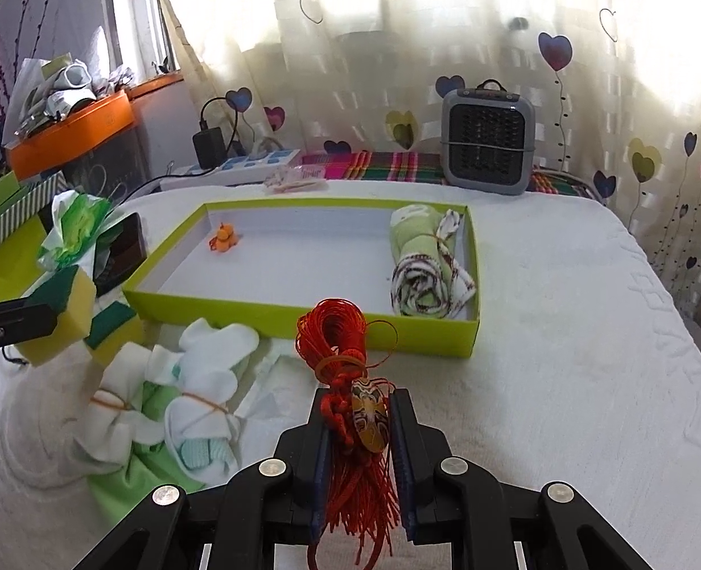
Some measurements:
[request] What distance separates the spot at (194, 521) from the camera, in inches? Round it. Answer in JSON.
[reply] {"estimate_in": 2}
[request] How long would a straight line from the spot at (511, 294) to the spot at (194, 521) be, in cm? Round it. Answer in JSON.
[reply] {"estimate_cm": 26}
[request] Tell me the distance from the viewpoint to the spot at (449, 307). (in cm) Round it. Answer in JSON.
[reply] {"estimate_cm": 22}
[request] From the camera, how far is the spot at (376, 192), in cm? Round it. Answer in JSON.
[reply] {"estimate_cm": 43}
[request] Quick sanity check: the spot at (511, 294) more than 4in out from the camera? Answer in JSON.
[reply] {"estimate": true}
